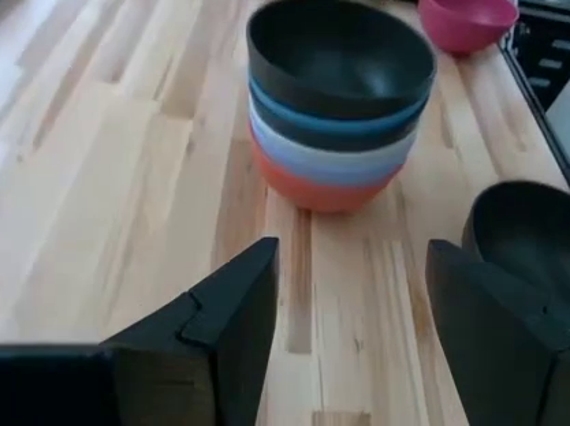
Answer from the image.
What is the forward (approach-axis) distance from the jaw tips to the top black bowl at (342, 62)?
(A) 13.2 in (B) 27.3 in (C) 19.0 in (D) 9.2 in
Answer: A
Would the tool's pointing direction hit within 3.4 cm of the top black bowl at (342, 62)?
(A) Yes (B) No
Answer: A
